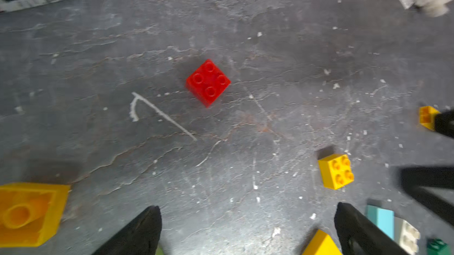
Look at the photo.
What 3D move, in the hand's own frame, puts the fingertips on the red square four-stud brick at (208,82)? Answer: 3.9 centimetres to the left / 3.3 centimetres up / 10.9 centimetres forward
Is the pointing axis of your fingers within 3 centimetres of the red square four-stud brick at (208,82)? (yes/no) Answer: No
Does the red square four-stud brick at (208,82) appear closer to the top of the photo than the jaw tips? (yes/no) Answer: Yes
